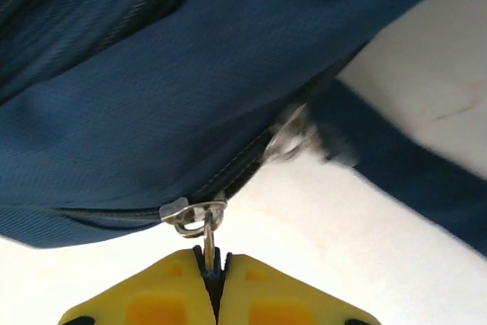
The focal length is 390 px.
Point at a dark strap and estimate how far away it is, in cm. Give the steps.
Position in the image: (434, 186)
Opposite edges: (412, 209), (445, 159)
Size in pixels = sqrt((445 - 412)^2 + (209 - 159)^2) = 60 px
Real size: about 2.2 cm
Distance from the camera = focal length * real size / size in pixels = 390 * 2.2 / 60 = 14.3 cm
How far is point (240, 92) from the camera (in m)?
0.082
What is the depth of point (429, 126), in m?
0.146
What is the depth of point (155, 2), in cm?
8.6
